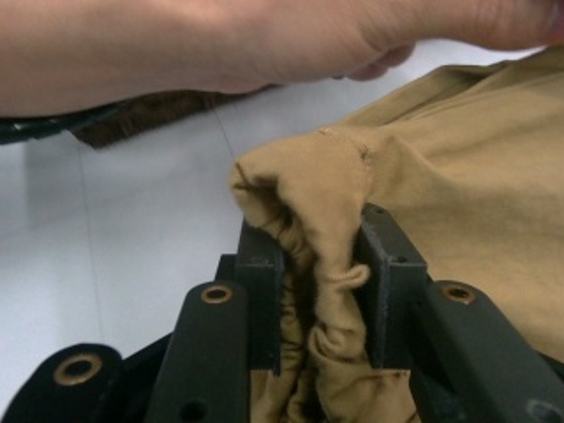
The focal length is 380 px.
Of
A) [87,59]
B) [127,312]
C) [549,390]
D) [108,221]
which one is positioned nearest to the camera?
[549,390]

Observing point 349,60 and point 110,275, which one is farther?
point 110,275

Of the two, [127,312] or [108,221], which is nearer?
[127,312]

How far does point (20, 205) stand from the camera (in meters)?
0.229

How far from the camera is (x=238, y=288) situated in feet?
0.239

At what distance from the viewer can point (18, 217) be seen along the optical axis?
0.734 ft

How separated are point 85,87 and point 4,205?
0.410 ft

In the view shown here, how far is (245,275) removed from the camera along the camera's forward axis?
77mm

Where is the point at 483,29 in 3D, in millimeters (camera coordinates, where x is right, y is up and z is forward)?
(57, 51, 107)

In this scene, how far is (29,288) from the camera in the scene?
0.199 metres

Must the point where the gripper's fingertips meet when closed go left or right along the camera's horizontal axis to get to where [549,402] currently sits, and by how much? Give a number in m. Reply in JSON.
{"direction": "right", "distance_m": 0.025}

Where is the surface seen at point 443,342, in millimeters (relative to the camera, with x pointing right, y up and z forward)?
(26, -21, 61)

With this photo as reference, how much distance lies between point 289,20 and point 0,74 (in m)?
0.115

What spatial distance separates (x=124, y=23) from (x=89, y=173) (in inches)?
5.18

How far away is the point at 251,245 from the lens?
3.35 inches

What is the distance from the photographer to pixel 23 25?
0.135 meters

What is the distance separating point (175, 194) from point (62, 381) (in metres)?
0.177

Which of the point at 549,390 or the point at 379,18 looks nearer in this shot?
the point at 549,390

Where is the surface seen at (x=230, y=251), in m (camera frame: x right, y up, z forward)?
(-0.027, -0.021, 0.202)

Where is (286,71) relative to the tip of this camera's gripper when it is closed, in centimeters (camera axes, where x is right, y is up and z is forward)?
(-0.6, 5.4, 1.8)

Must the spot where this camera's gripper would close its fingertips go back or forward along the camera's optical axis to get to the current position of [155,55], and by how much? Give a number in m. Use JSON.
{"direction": "forward", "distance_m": 0.027}

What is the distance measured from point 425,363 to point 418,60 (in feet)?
0.832

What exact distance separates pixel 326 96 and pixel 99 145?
6.03 inches

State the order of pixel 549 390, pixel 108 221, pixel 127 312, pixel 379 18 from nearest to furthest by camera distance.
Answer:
pixel 549 390
pixel 379 18
pixel 127 312
pixel 108 221

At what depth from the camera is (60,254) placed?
209 mm

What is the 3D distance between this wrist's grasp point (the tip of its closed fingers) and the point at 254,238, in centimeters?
2.8

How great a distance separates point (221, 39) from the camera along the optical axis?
0.129 m
